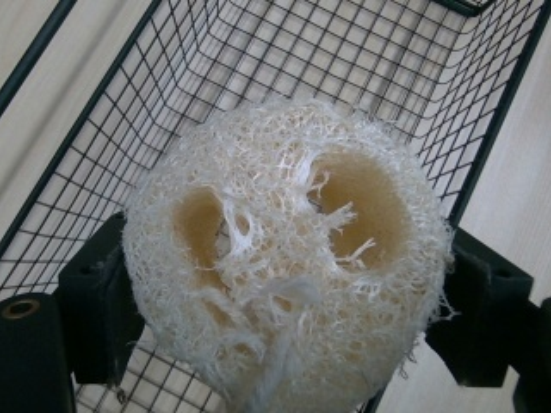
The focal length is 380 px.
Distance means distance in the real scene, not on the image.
Can you measure the spot at <76, 162> to the spot at <176, 83>?
=> Roughly 8 centimeters
How far back from the lens is the spot at <426, 123>?
=> Roughly 24 centimeters
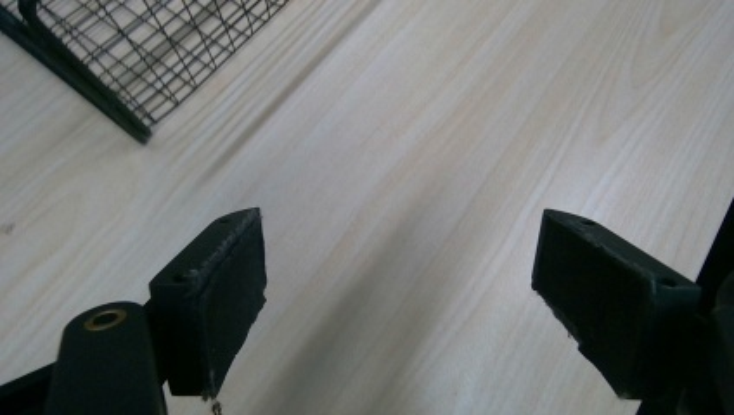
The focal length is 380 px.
Can you measure the spot at <677, 85> to the spot at <276, 365>?
=> Roughly 25 centimeters
How far back from the lens is the spot at <276, 365>?
=> Roughly 15 centimeters
